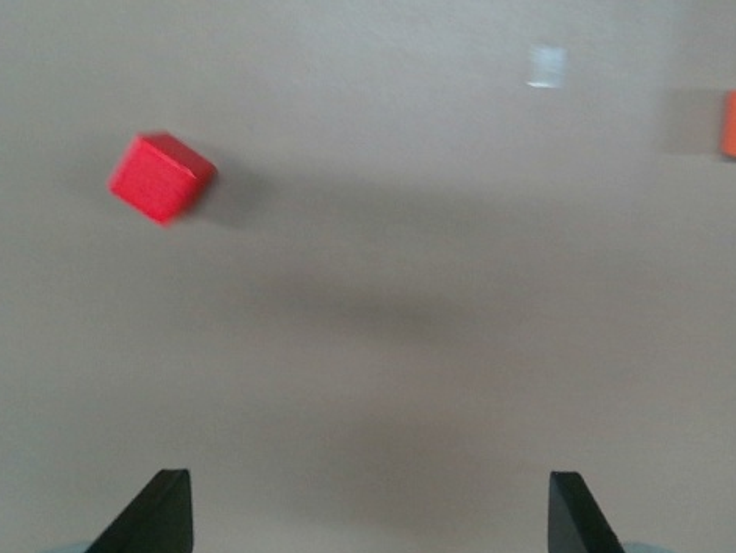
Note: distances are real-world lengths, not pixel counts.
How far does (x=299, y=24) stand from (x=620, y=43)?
0.244 m

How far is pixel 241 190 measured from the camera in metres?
0.496

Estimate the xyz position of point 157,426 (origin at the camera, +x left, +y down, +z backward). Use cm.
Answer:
(19.0, 13.6, -56.9)

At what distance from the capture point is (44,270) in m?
0.527

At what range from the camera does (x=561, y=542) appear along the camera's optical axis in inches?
5.47

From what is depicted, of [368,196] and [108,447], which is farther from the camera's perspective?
[108,447]

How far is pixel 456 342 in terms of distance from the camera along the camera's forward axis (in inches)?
20.75

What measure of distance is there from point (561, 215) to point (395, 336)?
6.82 inches

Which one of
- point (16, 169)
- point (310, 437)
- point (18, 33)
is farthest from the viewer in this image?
point (310, 437)

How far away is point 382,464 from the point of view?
1.868 ft

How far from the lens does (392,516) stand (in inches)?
23.12

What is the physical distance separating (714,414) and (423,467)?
0.272m

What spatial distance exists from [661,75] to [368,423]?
382 millimetres

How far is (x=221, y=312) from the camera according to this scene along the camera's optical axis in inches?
20.88

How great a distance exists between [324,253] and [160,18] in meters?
0.217

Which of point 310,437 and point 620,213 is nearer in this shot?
point 620,213

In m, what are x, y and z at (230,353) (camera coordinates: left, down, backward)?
(0.119, 0.067, -0.542)

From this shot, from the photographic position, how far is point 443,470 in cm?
56.9

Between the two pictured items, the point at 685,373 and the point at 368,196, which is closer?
the point at 368,196

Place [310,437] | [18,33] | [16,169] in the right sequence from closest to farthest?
[18,33]
[16,169]
[310,437]

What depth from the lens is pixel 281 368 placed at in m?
0.544

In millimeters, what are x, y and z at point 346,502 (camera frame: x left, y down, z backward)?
(19, 214, -585)

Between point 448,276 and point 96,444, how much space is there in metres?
0.359
